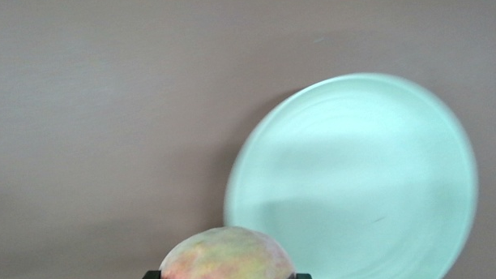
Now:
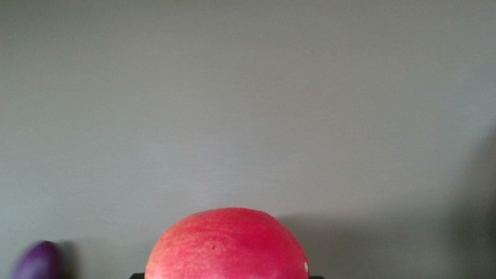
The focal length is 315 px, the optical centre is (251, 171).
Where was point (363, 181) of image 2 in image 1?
[140, 147]
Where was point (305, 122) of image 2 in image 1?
[87, 83]
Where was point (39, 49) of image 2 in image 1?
out of view
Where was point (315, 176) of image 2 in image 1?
[95, 139]
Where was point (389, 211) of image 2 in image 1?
[160, 176]
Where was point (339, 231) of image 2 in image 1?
[114, 191]
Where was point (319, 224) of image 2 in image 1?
[96, 183]
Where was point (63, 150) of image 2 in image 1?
out of view
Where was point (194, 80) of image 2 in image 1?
out of view
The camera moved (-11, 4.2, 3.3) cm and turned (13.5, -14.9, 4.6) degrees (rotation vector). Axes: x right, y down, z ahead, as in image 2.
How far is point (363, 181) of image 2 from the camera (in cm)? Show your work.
Match in image 1: (140, 147)
Lens distortion: small
Corrected for the turn = (140, 147) rotated by (-13.5, 14.9, -4.6) degrees = (227, 227)
Parallax in x = 227 - 363 = -136 px
Pixels from centre = 227 - 251 = -24 px
Depth = (focal length * move right - pixels from centre * move ahead) / parallax = (315 * (-11) - (-24) * 3.3) / (-136) = (-3465 - (-79.2)) / (-136) = -3385.8 / (-136) = 24.9 cm
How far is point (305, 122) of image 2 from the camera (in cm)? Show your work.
Match in image 1: (87, 83)
Lens distortion: small
Corrected for the turn = (87, 83) rotated by (-13.5, 14.9, -4.6) degrees = (181, 173)
Parallax in x = 181 - 305 = -124 px
Pixels from centre = 181 - 251 = -70 px
Depth = (focal length * move right - pixels from centre * move ahead) / parallax = (315 * (-11) - (-70) * 3.3) / (-124) = (-3465 - (-231)) / (-124) = -3234 / (-124) = 26.1 cm
